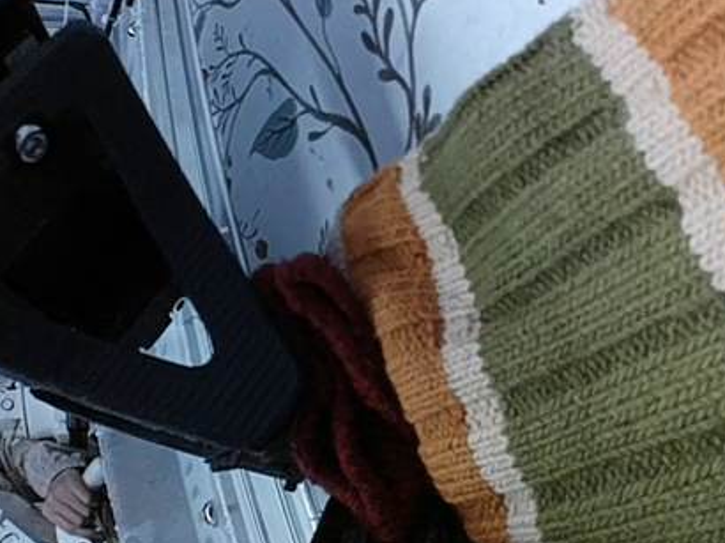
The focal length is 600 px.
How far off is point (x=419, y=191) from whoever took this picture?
I'd estimate 0.086 m.
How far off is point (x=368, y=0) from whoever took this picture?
I'd estimate 0.115 m.
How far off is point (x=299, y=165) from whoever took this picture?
I'd estimate 0.144 m.
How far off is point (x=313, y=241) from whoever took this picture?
I'd estimate 0.139 m.
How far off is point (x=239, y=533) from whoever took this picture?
I'd estimate 0.199 m.
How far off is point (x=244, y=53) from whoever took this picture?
I'd estimate 0.175 m.
